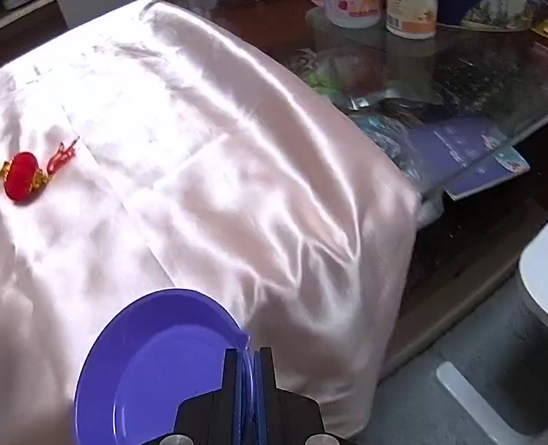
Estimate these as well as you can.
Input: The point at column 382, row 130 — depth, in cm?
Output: The range from the camera to the point at column 382, row 130 is 28.7 cm.
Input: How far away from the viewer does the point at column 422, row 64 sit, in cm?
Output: From the viewpoint of this photo, the point at column 422, row 64 is 34.4 cm away.
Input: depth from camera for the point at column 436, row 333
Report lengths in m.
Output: The distance from the camera to the point at column 436, row 333 is 0.553 m.
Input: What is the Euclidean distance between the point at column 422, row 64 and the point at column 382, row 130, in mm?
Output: The estimated distance from the point at column 382, row 130 to the point at column 422, row 64 is 110 mm.
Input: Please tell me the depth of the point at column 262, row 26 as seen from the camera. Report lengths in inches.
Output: Along the camera's viewing axis, the point at column 262, row 26 is 17.1 in out.
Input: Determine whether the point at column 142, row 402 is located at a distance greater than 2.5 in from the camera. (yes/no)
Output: Yes.
